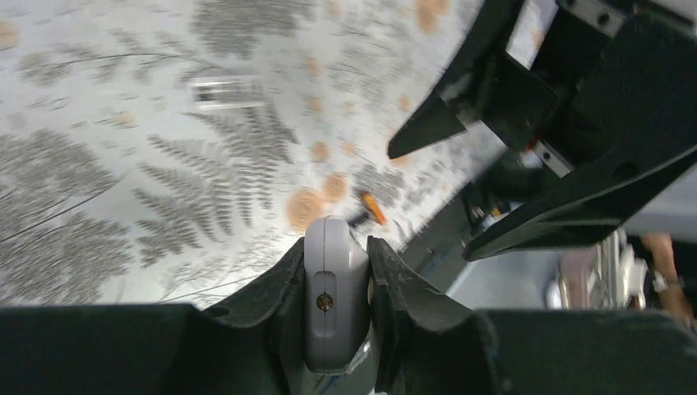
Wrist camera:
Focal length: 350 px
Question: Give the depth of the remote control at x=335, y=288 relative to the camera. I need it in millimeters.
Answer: approximately 104 mm

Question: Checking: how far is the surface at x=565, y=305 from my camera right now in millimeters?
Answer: approximately 831 mm

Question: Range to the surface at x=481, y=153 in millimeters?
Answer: approximately 551 mm

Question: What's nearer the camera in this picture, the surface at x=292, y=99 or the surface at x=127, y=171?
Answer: the surface at x=127, y=171

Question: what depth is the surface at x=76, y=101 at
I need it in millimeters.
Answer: approximately 207 mm

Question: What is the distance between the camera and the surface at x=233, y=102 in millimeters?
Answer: approximately 273 mm

